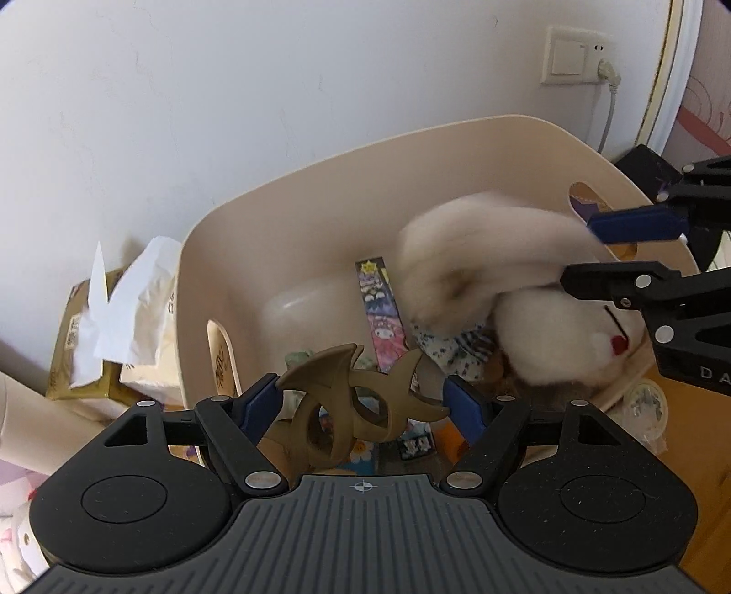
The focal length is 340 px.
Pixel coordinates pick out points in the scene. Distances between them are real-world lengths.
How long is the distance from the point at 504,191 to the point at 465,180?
0.05 m

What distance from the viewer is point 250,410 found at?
0.10m

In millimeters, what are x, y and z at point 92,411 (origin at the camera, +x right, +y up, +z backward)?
(-245, -92, -214)

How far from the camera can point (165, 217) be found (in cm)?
26.5

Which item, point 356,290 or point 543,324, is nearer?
point 543,324

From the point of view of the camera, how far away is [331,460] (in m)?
0.15

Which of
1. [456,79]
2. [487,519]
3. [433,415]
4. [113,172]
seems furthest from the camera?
[456,79]

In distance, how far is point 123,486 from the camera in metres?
0.05

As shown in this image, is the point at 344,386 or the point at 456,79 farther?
the point at 456,79

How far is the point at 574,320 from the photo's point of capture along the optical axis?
149 millimetres

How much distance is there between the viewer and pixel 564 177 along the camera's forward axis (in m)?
0.24

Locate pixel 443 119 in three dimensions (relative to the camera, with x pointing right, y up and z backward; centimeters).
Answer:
(8.3, 21.3, -34.2)

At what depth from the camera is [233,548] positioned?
42mm

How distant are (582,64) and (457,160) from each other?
33.6 centimetres

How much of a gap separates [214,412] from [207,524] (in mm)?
44

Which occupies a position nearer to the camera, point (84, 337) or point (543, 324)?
point (543, 324)

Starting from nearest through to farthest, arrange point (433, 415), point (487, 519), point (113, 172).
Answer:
1. point (487, 519)
2. point (433, 415)
3. point (113, 172)

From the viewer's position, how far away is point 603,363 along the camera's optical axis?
139 millimetres

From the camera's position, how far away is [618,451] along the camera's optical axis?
6.1cm

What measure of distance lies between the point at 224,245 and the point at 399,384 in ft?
0.49

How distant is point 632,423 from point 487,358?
0.13 m

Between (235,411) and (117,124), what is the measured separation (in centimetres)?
22.6

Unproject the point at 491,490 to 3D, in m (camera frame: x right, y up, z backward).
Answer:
(0.025, -0.039, -0.061)
